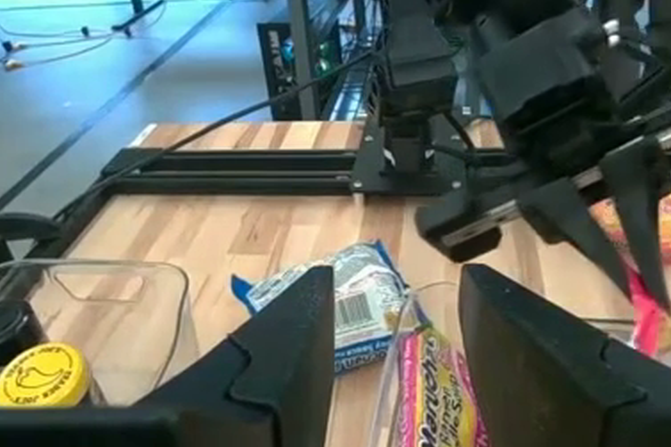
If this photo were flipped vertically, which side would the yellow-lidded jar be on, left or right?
left

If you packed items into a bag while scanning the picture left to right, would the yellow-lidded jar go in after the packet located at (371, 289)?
no

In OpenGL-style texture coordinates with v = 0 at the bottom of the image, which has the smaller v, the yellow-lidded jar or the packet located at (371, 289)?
the yellow-lidded jar

